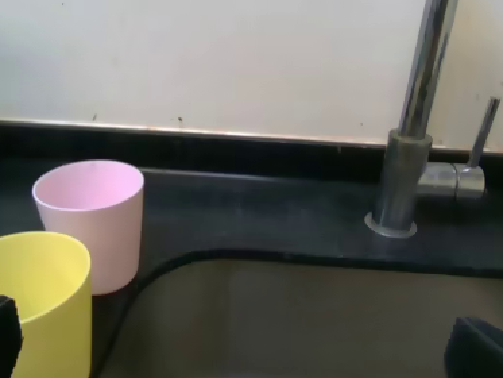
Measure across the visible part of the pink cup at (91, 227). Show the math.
Real size ≈ 6.5 cm
Edge pixels: (45, 227), (140, 227)
Size in the image = 140 - 45 = 95 px
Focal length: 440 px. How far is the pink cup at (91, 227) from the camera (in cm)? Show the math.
Distance = focal length · real size / size in the image = 440 · 6.5 / 95 = 30.1 cm
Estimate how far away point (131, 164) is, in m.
0.515
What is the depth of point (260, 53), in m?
0.465
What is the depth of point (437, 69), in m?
0.369
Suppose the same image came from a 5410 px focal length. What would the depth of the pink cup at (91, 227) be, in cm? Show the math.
Distance = focal length · real size / size in the image = 5410 · 6.5 / 95 = 370.2 cm
